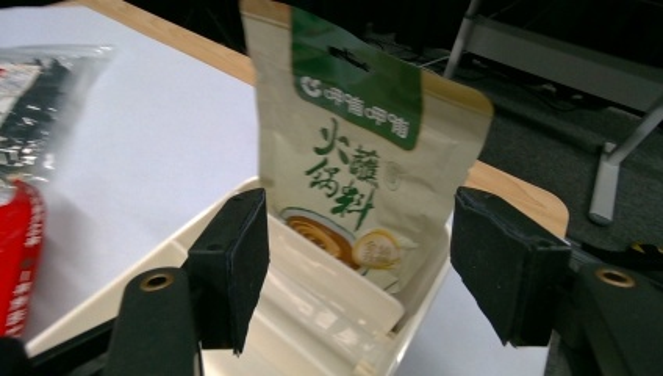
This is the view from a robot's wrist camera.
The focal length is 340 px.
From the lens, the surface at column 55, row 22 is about 47.5 centimetres away.
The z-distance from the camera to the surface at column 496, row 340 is 23.7 centimetres.
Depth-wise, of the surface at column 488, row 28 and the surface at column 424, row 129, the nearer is the surface at column 424, row 129.
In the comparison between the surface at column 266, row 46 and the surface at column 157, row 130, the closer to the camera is the surface at column 266, row 46.
